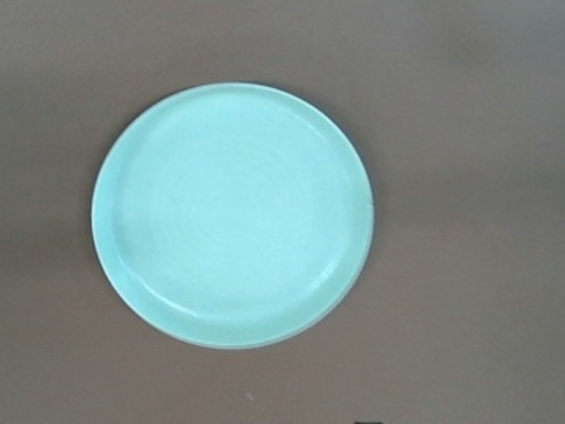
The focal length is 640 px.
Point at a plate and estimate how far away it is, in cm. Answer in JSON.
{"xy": [233, 205], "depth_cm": 42.9}
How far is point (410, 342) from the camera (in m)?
0.463
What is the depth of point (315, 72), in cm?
40.4
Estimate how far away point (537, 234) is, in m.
0.439
